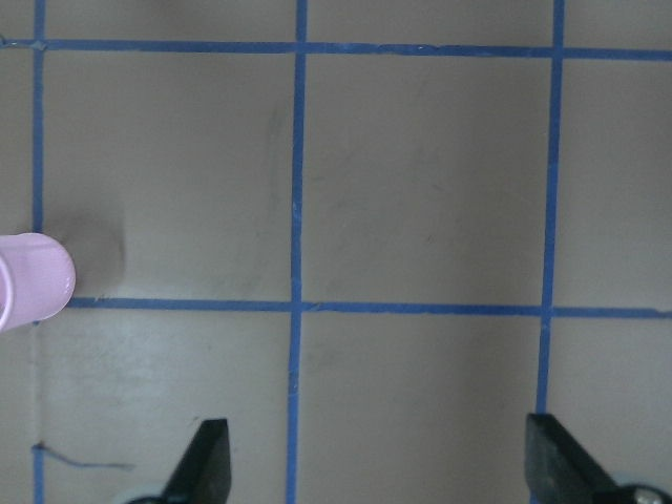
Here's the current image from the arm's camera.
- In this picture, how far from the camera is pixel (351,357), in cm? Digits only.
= 47
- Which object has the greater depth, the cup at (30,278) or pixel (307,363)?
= pixel (307,363)
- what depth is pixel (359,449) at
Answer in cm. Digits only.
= 47
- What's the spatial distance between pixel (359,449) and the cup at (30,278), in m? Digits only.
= 0.33
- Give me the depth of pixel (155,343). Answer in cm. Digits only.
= 47
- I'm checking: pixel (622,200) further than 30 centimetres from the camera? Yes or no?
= Yes.
